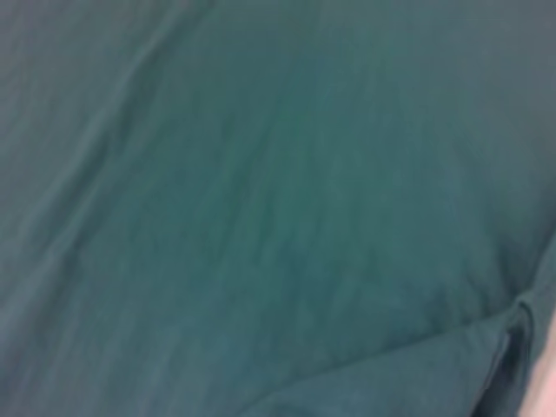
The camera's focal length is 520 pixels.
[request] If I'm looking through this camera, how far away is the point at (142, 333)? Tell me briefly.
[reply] Seen from the camera, the point at (142, 333) lies at a depth of 9.5 inches.
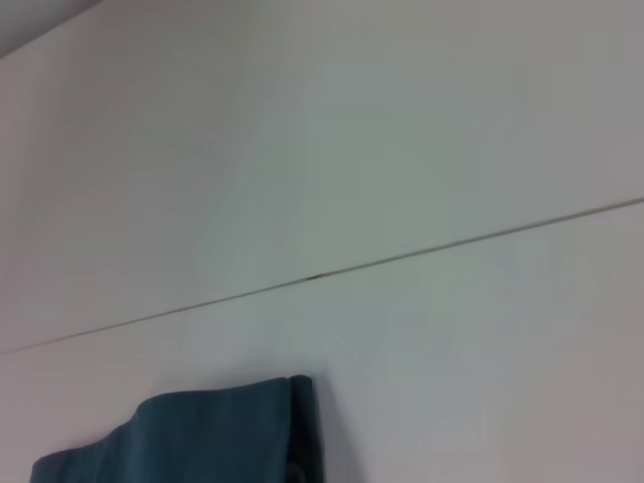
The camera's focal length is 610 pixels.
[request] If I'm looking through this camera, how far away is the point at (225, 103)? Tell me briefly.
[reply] Seen from the camera, the point at (225, 103) lies at a depth of 25.6 inches.
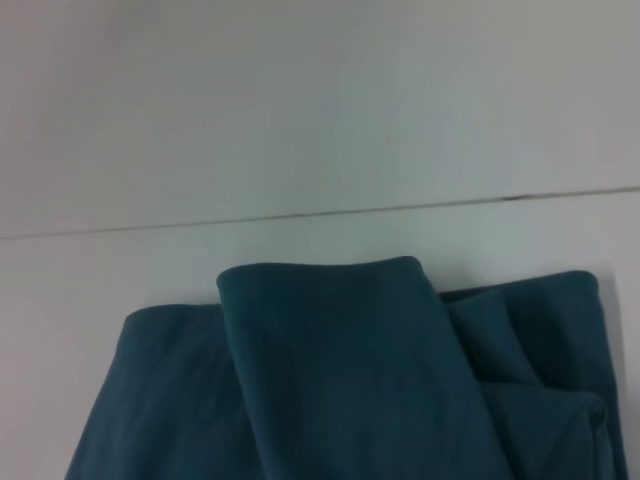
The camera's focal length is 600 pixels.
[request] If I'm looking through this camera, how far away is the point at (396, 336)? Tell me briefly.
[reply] Seen from the camera, the point at (396, 336) lies at a depth of 10.0 inches.
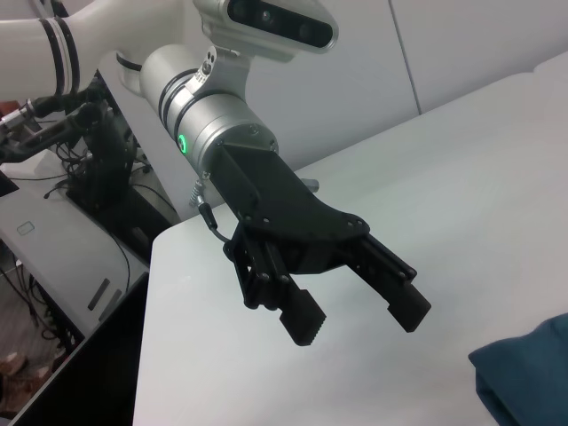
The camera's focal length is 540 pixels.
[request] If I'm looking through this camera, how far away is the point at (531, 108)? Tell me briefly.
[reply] Seen from the camera, the point at (531, 108) lies at a depth of 26.3 inches.
